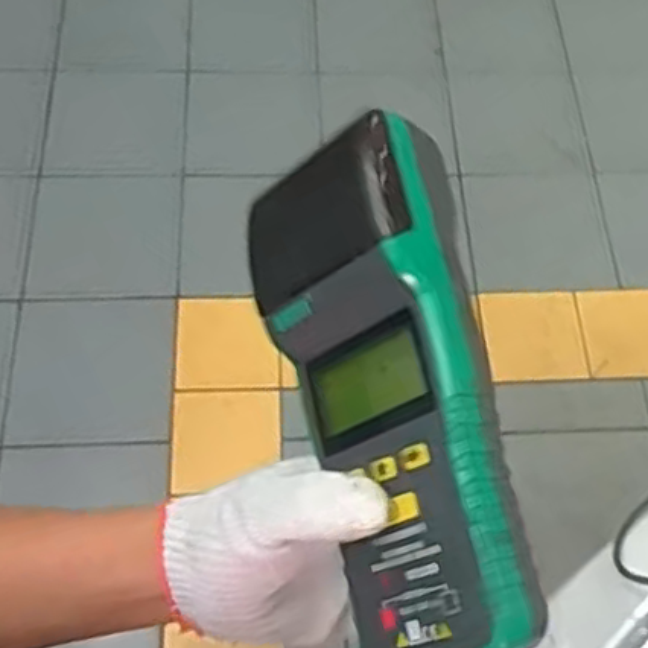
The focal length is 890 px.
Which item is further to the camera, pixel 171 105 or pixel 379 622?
pixel 171 105

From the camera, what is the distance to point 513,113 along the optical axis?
84.06 inches

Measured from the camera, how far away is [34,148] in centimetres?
211.6

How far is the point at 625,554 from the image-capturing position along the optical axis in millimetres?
756

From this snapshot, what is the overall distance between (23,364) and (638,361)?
1.286 meters

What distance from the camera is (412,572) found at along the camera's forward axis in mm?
352

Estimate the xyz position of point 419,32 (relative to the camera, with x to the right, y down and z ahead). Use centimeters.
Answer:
(23.3, -71.5, 217.9)

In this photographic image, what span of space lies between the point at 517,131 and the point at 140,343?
3.304ft

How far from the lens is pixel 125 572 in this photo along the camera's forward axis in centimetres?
43.1

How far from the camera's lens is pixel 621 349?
1.778 metres

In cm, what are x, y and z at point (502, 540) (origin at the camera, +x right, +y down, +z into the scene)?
(6.7, 8.1, 33.5)

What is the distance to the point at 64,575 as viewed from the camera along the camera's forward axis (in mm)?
434

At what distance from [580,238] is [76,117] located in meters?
1.233

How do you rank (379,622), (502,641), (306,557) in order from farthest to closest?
(306,557) → (379,622) → (502,641)

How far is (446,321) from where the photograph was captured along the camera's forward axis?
0.362 metres

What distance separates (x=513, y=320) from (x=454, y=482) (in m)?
1.547

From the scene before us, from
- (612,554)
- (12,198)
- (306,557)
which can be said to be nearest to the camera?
(306,557)

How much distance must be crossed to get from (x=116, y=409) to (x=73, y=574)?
1574 mm

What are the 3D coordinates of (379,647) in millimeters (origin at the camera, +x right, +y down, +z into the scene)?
(22, 129, 359)

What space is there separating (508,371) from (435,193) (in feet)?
4.655

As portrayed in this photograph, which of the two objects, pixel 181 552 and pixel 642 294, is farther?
pixel 642 294

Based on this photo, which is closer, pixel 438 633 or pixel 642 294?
pixel 438 633

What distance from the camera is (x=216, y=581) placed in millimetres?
404
